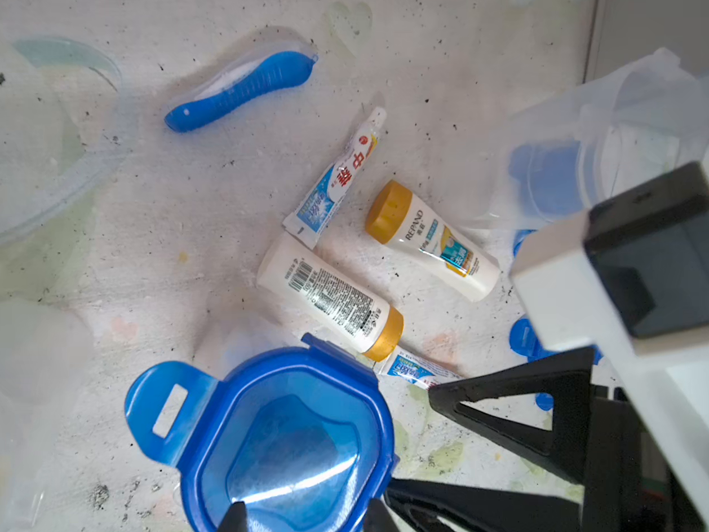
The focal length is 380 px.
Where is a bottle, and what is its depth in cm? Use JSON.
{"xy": [406, 224], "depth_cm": 28.6}
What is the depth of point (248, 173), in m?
0.27
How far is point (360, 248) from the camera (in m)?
0.30
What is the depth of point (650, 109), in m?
0.20
